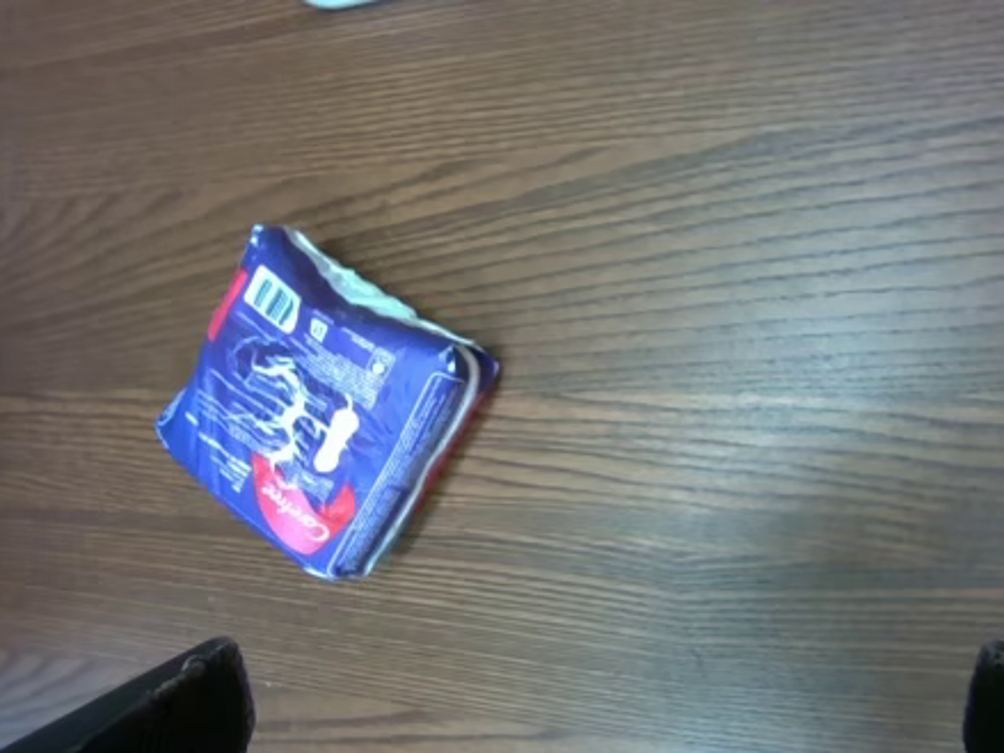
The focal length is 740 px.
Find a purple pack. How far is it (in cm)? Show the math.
Location: (314, 422)
Opposite edges: (241, 515), (383, 293)
Apparent span = √((383 − 241)² + (515 − 293)²) = 264 px
Real span ≈ 12.5 cm
Depth = focal length × real span ÷ apparent span = 740 × 12.5 ÷ 264 = 35.0 cm
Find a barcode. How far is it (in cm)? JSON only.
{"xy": [273, 296], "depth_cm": 34.2}
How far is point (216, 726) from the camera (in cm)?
8.7
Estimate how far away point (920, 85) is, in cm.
32.2
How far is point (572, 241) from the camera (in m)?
0.366
